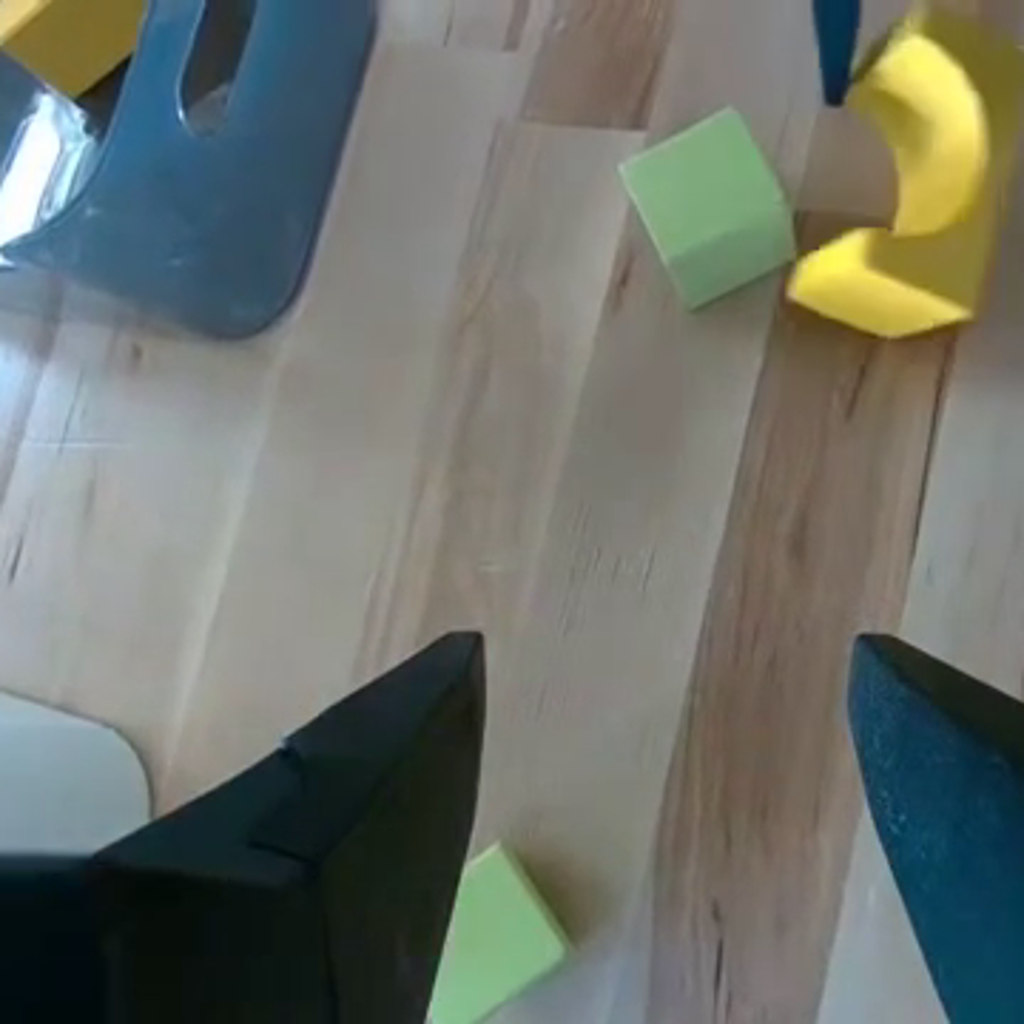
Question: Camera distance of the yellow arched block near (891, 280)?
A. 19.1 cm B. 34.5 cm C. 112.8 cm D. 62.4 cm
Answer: A.

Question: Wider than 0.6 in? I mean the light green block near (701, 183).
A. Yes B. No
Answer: A.

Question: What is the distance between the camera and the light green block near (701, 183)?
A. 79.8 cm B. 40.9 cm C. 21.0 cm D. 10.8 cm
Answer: C.

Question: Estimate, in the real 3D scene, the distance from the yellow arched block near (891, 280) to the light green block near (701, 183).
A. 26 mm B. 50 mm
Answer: B.

